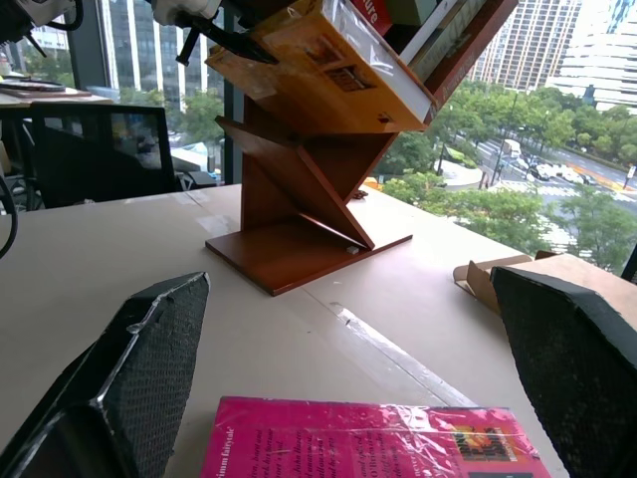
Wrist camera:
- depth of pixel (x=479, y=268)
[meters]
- 0.489 meters
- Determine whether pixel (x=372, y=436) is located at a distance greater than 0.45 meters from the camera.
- no
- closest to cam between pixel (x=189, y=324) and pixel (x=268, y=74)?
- pixel (x=189, y=324)
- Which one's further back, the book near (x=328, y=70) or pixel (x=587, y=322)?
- the book near (x=328, y=70)
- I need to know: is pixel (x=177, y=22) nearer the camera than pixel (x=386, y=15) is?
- yes
